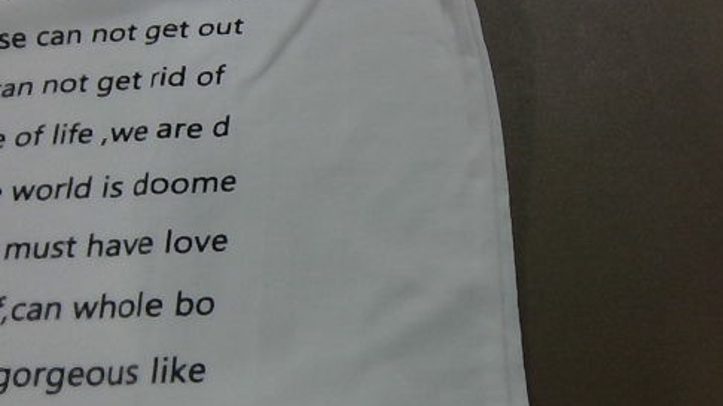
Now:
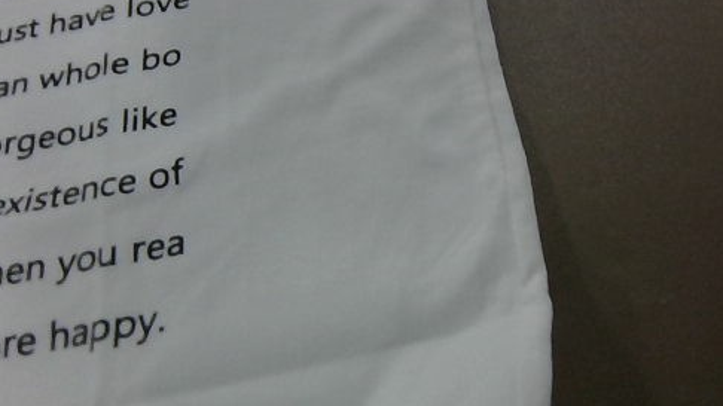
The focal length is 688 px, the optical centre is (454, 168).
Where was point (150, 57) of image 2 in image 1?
[184, 301]
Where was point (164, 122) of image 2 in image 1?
[192, 378]
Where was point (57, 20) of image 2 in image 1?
[95, 241]
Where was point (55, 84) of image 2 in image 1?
[88, 315]
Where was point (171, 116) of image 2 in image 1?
[200, 372]
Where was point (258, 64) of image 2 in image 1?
[289, 328]
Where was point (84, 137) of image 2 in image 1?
[113, 381]
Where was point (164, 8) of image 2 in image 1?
[202, 247]
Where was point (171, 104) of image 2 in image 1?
[201, 359]
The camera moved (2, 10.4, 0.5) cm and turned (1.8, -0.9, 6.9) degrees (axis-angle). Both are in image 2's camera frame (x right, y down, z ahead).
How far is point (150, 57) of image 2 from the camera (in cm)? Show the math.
Match in image 1: (184, 301)
Lens distortion: small
Without the rotation = (184, 301) rotated by (-1.8, 0.9, -6.9) degrees = (214, 354)
Shift in y = 354 - 57 = 297 px
Pixels from centre = 354 - 168 = 186 px
Depth = (focal length * move down - pixels from centre * move ahead) / shift = (688 * 10.4 - 186 * 0.5) / 297 = (7155.2 - 93) / 297 = 7062.2 / 297 = 23.8 cm
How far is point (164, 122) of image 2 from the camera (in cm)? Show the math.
Match in image 1: (192, 378)
Lens distortion: small
Without the rotation = (192, 378) rotated by (-1.8, 0.9, -6.9) degrees = (230, 430)
Shift in y = 430 - 122 = 308 px
Pixels from centre = 430 - 168 = 262 px
Depth = (focal length * move down - pixels from centre * move ahead) / shift = (688 * 10.4 - 262 * 0.5) / 308 = (7155.2 - 131) / 308 = 7024.2 / 308 = 22.8 cm
